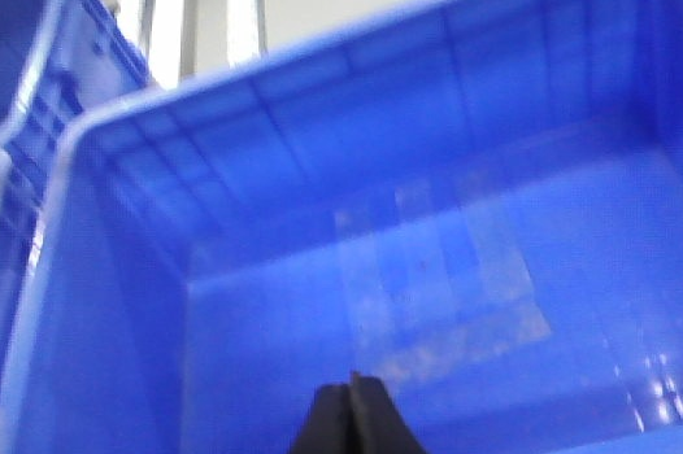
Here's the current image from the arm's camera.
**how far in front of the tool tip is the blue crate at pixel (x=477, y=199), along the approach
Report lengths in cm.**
It's 40.0cm.

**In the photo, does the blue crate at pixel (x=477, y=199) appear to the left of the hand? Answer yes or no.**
no

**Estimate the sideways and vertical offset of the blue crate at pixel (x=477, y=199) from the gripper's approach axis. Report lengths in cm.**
It's 10.5cm to the right and 6.7cm down in the gripper's frame.

